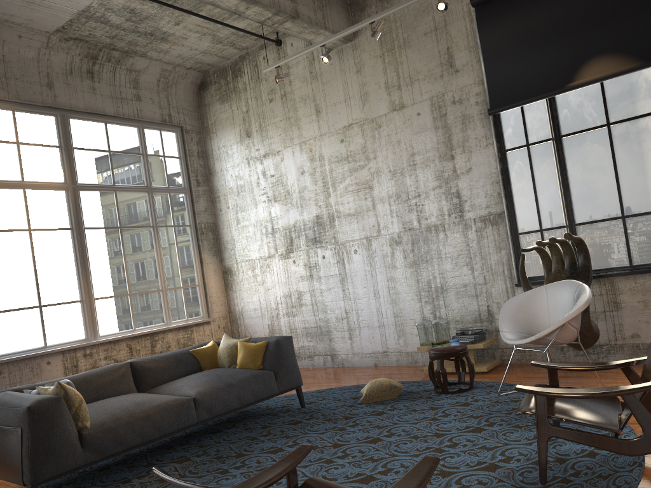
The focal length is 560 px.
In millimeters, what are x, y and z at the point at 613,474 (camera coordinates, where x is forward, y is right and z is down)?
(3343, 1707, 1259)

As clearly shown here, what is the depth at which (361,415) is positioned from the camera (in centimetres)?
556

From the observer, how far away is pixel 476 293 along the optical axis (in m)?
7.19

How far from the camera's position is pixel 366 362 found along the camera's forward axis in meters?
8.30

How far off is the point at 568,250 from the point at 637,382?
249 centimetres

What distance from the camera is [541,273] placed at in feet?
22.3

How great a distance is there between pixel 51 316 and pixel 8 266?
2.79 ft

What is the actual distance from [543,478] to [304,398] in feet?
12.2

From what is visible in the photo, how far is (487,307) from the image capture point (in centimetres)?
712

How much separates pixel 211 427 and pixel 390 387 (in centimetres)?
194

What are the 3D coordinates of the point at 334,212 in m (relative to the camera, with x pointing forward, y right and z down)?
(8.46, 0.13, -0.75)

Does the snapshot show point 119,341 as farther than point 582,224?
Yes

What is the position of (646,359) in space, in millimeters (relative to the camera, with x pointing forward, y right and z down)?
(3713, 2113, 641)

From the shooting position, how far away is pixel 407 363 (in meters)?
7.89

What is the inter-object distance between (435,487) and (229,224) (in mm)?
7060

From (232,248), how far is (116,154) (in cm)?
242

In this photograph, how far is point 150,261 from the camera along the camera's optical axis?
29.5ft

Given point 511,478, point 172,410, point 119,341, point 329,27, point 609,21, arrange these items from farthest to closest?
point 119,341 > point 329,27 > point 609,21 > point 172,410 > point 511,478

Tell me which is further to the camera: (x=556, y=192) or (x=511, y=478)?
(x=556, y=192)

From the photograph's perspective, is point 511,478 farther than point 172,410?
No

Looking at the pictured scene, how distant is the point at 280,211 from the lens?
911 cm

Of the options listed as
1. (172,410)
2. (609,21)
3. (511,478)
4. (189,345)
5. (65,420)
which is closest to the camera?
(511,478)

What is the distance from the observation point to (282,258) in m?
9.15
